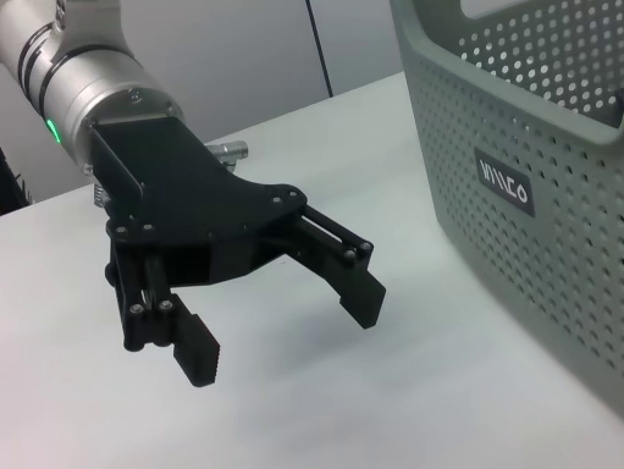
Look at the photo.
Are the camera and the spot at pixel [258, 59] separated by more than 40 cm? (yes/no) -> Yes
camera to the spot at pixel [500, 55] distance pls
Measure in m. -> 0.524 m
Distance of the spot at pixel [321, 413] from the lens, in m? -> 0.416 m
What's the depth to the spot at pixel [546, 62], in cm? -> 53.6 cm
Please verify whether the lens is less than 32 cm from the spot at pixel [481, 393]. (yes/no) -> No
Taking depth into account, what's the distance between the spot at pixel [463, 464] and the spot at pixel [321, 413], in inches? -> 3.4 in
